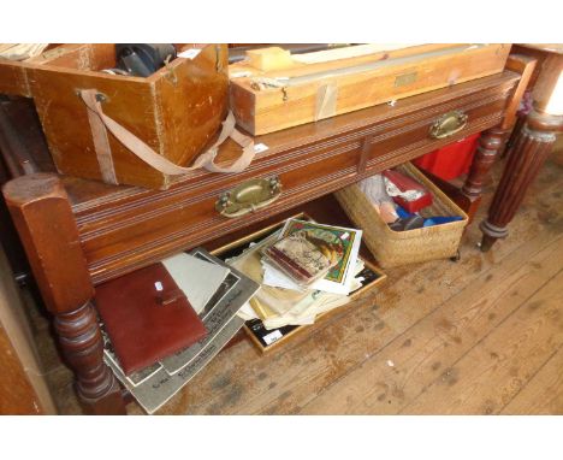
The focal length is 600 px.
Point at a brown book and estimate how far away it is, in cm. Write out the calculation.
Location: (147, 317)
Opposite edges: (107, 282), (182, 348)
Size in pixels = sqrt((182 - 107)^2 + (348 - 282)^2) = 100 px
Physical size ≈ 21.7 cm
Distance = focal length * physical size / size in pixels = 600 * 21.7 / 100 = 130.2 cm
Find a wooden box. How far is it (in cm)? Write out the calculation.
Location: (348, 80)
Opposite edges: (230, 96), (507, 55)
Size in pixels = sqrt((507 - 230)^2 + (96 - 55)^2) = 280 px
Physical size ≈ 55.3 cm
Distance = focal length * physical size / size in pixels = 600 * 55.3 / 280 = 118.5 cm
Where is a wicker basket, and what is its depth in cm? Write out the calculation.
Location: (409, 239)
Opposite edges: (338, 201), (460, 237)
Size in pixels = sqrt((460 - 338)^2 + (237 - 201)^2) = 127 px
Physical size ≈ 34.7 cm
Distance = focal length * physical size / size in pixels = 600 * 34.7 / 127 = 163.9 cm
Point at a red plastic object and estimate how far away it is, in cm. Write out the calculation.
Location: (450, 158)
Opposite edges: (425, 170), (475, 147)
Size in pixels = sqrt((475 - 425)^2 + (170 - 147)^2) = 55 px
Physical size ≈ 18.8 cm
Distance = focal length * physical size / size in pixels = 600 * 18.8 / 55 = 205.1 cm
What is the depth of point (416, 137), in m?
1.35
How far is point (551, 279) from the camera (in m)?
1.68
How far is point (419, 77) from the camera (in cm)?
127.1
